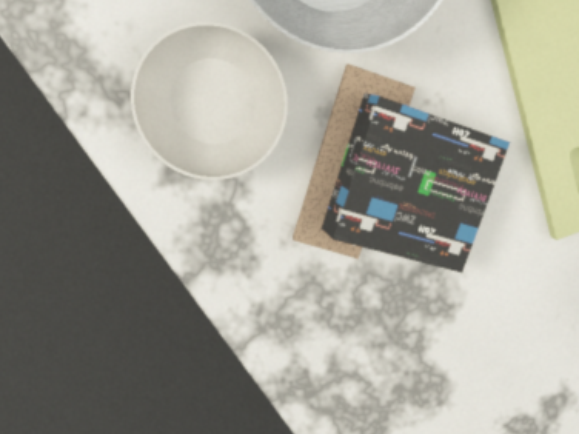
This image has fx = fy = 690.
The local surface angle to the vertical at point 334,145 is 90°.
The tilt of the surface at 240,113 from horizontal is 0°.
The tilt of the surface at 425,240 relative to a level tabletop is 9°.
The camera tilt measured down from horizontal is 79°.
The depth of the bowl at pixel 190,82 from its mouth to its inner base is 0.029 meters.
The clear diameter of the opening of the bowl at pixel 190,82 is 0.081 meters.
